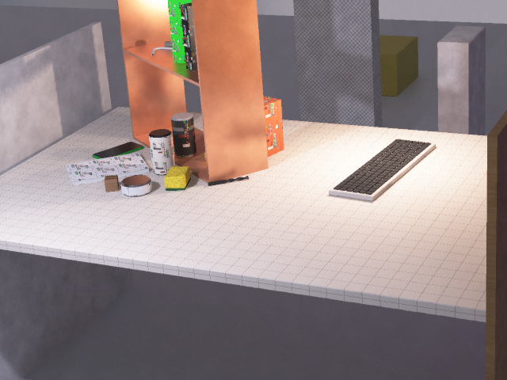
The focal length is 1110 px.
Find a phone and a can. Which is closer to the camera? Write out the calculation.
Phone: at (119, 150), depth ≈ 340.0 cm
Can: at (136, 186), depth ≈ 304.5 cm
Compare the depths: 304.5 < 340.0
Answer: can
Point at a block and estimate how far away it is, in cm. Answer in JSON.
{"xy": [111, 183], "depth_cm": 309.9}
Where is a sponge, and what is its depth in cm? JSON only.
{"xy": [177, 178], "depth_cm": 306.6}
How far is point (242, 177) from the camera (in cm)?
311.3
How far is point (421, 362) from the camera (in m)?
3.479
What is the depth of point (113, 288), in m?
4.015
